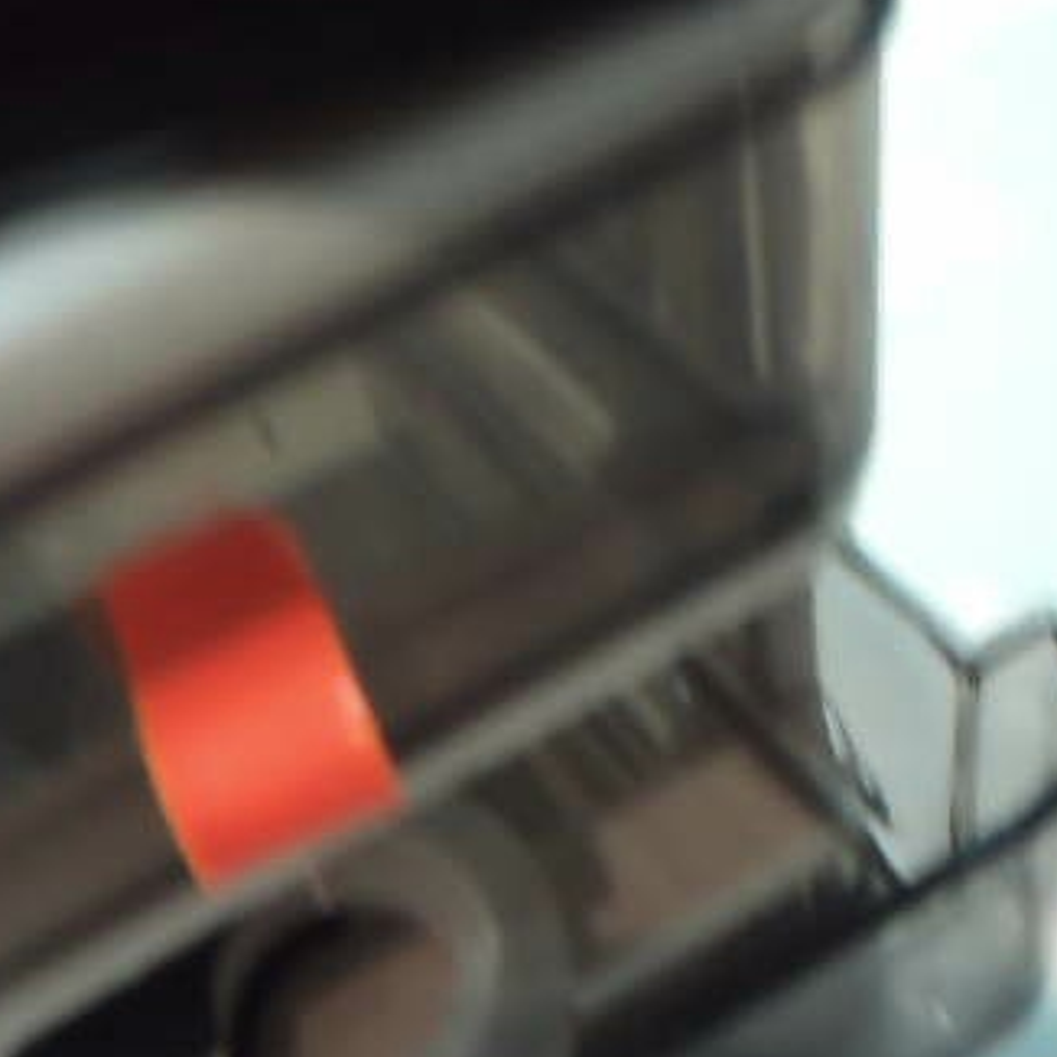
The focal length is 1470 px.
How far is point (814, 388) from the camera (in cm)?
12.5
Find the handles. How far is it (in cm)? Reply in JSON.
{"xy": [242, 691], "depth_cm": 10.8}
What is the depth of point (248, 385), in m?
0.100
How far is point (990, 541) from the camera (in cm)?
26.4
